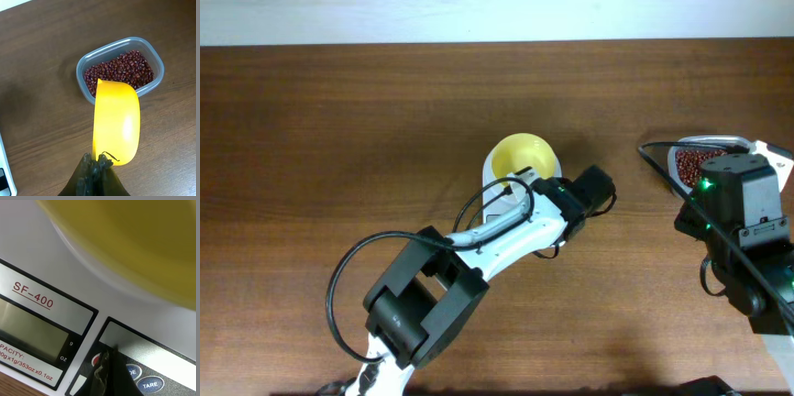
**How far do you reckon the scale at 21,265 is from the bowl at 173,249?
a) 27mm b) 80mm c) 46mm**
b)

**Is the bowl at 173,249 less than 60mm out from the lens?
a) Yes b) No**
b)

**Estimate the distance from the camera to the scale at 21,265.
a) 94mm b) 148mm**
a)

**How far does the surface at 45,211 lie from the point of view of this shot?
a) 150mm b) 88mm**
b)

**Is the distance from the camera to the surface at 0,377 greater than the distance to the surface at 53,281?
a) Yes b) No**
a)

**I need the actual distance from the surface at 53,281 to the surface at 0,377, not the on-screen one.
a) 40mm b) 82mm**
b)

